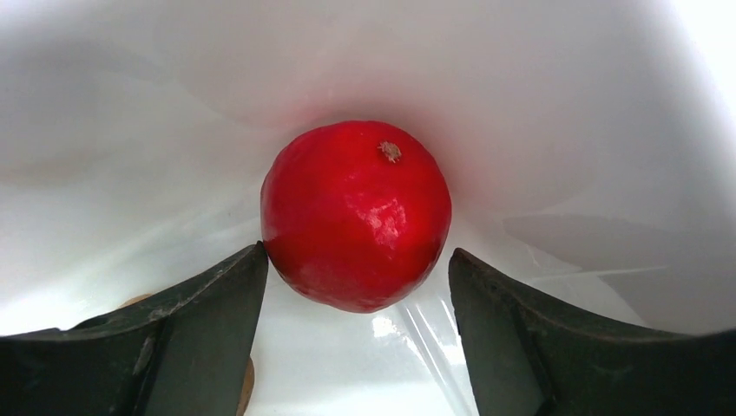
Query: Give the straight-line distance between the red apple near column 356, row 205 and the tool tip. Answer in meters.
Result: 0.032 meters
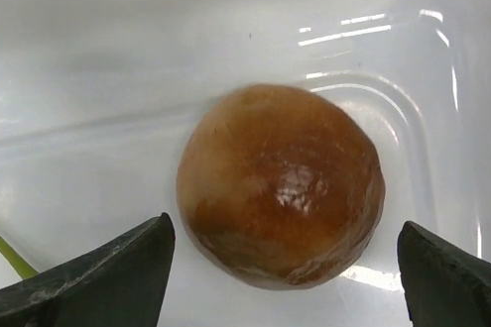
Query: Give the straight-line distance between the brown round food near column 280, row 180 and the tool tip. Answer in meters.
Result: 0.031 meters
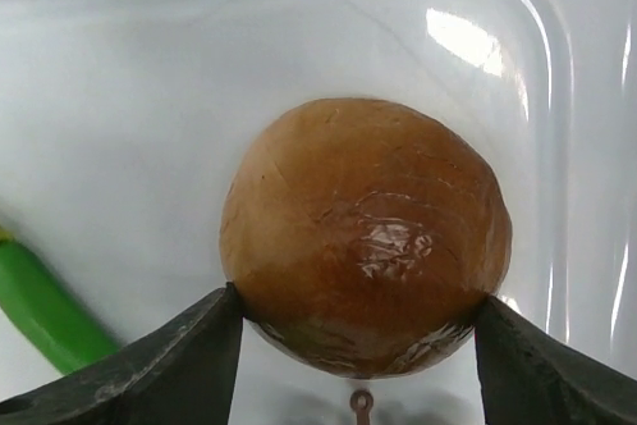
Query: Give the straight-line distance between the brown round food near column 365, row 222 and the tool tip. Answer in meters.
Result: 0.038 meters
